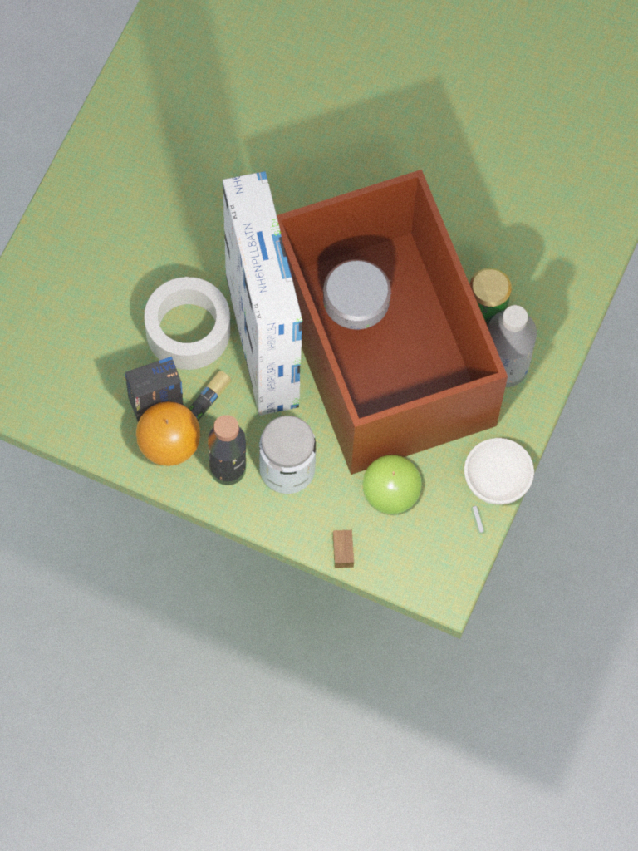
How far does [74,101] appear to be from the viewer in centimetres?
460.9

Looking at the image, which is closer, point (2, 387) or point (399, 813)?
point (2, 387)

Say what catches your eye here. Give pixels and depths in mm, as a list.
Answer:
- bottle [513,341]: 3392 mm

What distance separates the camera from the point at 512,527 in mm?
4348

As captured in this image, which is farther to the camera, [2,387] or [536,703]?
[536,703]

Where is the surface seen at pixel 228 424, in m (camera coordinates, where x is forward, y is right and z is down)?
(3.323, -0.111, -0.002)

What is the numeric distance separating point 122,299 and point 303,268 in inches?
9.48

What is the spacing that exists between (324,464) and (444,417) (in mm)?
180

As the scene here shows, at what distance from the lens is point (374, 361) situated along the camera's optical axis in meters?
3.51

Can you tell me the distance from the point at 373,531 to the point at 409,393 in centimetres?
19.3

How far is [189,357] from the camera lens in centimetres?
347.1

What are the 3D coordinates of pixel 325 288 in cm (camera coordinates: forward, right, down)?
(342.3, 0.8, -17.3)

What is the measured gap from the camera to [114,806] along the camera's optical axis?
417.2 centimetres

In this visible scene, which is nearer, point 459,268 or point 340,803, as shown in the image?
point 459,268

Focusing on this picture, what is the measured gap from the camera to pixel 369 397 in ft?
11.47

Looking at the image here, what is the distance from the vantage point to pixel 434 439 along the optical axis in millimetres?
3447

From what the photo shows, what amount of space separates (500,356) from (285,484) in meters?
0.32

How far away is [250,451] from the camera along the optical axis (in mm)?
3469
